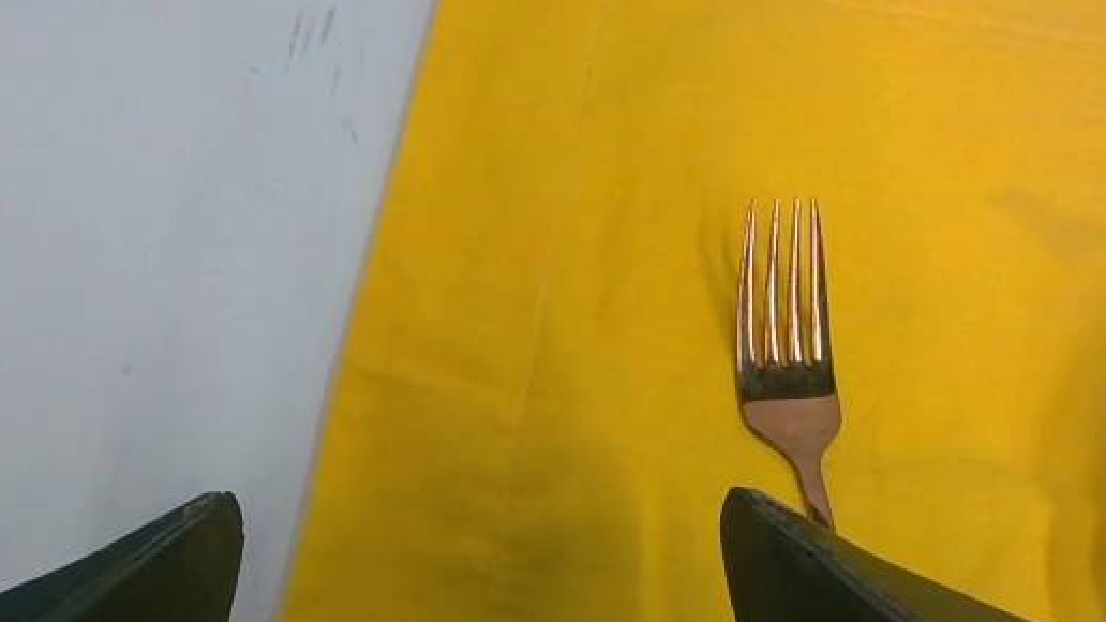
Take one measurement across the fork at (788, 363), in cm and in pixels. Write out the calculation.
Actual span ≈ 2.3 cm
Opposite edges: (737, 369), (833, 359)
Span in the image = √((833 - 737)² + (369 - 359)²) = 97 px
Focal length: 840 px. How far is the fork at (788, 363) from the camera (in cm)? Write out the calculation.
Depth = focal length × actual span / span in the image = 840 × 2.3 / 97 = 19.9 cm
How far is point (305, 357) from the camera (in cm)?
19.9
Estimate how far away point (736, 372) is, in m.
0.198
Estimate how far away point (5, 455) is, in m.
0.188
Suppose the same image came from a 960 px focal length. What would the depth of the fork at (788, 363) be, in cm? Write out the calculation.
Depth = focal length × actual span / span in the image = 960 × 2.3 / 97 = 22.8 cm
